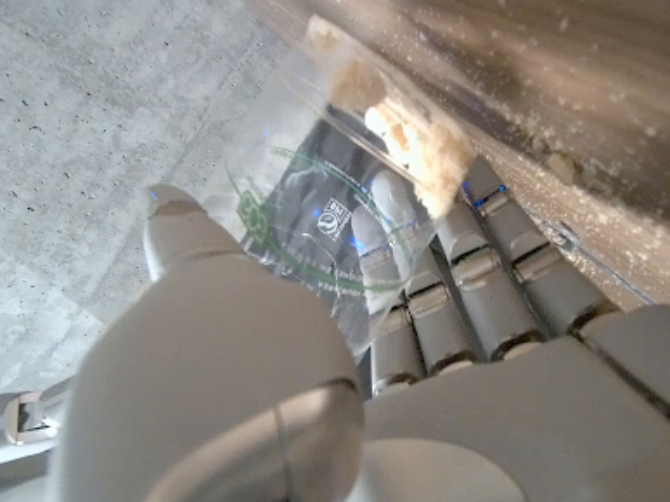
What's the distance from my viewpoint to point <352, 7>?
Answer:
19.6cm
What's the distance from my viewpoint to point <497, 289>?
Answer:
9.6cm
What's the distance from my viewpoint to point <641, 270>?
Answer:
16.7cm
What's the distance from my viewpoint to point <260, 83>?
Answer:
93.7cm
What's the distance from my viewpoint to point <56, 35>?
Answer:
73.7cm
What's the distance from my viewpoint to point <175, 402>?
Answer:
5.2cm
